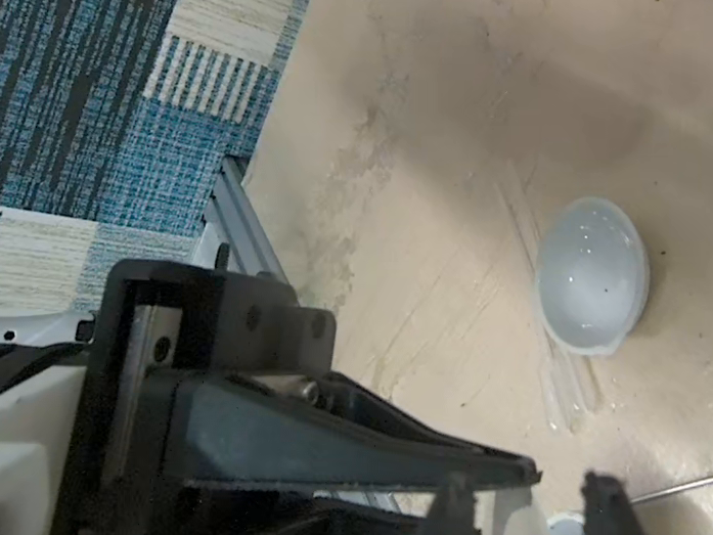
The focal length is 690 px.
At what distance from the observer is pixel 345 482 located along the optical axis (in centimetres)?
16.9

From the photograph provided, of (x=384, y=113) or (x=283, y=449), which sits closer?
(x=283, y=449)

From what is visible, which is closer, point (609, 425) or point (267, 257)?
point (609, 425)

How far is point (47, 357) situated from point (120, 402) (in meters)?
0.061

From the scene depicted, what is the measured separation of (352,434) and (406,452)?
0.013 m

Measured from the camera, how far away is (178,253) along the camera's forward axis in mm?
903

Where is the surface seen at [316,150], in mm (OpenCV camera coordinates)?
(-31, -99, 631)

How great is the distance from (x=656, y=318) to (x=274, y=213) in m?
0.457

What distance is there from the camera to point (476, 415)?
393 millimetres

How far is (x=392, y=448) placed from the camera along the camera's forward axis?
16.9 cm

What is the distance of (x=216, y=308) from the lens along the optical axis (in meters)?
0.204

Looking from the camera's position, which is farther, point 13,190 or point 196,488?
point 13,190

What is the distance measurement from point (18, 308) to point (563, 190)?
2.276 ft

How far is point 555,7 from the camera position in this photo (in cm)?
37.0

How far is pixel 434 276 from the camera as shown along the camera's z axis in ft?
1.458

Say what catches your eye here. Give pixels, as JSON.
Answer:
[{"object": "clear dropper", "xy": [564, 391]}]

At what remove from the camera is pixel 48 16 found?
0.729m

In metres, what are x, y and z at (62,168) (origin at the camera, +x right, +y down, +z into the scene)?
(-0.291, -0.106, 0.810)
